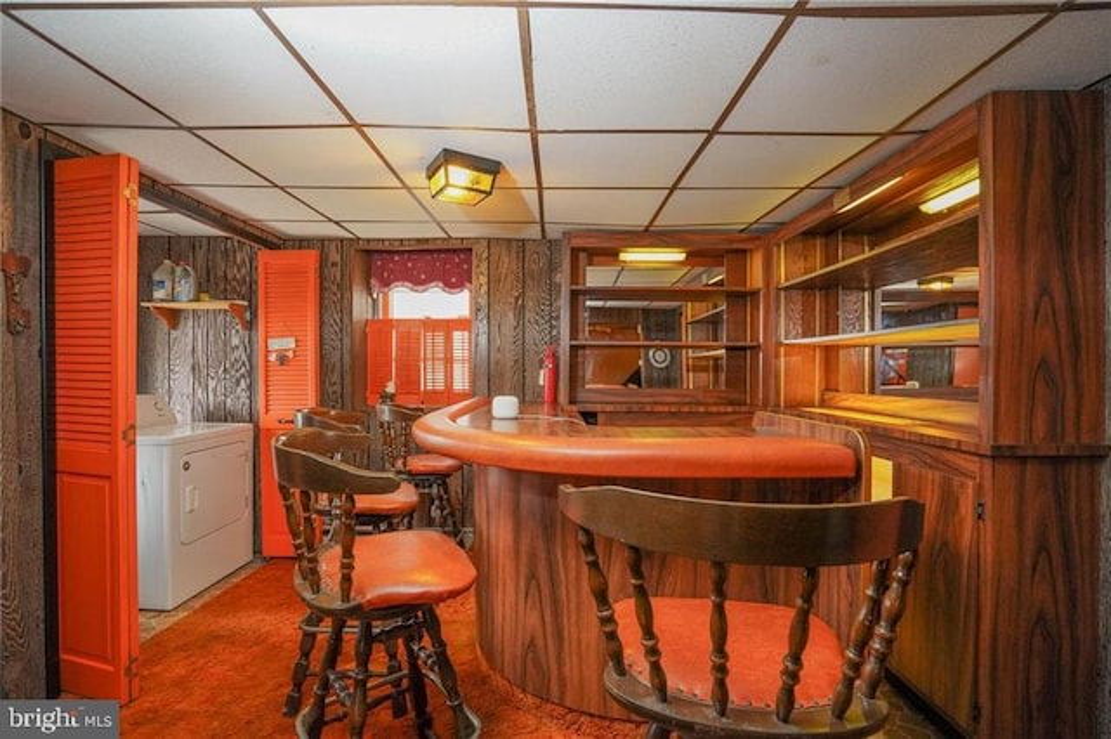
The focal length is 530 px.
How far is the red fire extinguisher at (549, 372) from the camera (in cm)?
353.5
